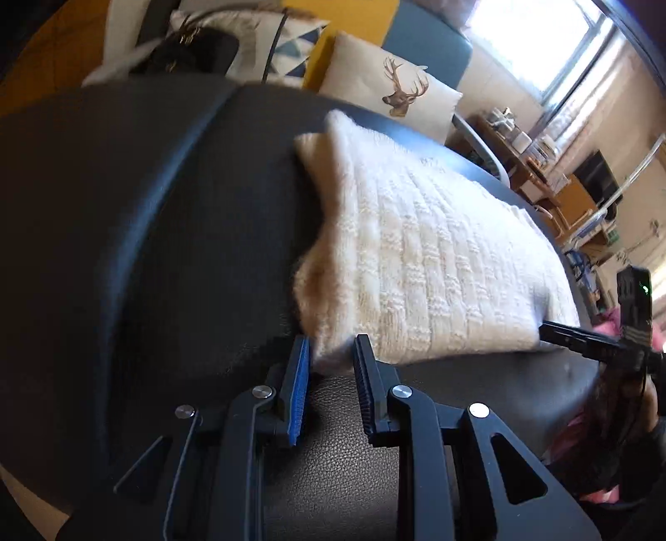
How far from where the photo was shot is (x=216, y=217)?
166 mm

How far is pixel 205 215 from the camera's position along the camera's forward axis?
0.164m

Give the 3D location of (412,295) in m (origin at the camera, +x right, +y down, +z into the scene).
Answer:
(0.048, 0.009, 0.141)

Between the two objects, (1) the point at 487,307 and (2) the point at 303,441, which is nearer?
(2) the point at 303,441

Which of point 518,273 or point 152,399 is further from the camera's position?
point 518,273

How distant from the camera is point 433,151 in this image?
1.255 feet

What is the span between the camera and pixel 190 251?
14.8 centimetres

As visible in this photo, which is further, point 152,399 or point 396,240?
point 396,240

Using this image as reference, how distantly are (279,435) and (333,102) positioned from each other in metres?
0.441

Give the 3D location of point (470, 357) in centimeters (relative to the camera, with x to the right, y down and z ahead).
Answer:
(11.8, 6.5, 18.3)

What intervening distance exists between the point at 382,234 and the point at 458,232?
0.247 ft

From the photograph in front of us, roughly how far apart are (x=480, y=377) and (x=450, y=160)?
38.1 cm

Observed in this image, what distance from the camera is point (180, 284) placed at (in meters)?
0.135

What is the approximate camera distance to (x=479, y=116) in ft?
3.430

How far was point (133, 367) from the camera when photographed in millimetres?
102

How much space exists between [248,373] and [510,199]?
0.607 meters

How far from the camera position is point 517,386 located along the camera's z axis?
188mm
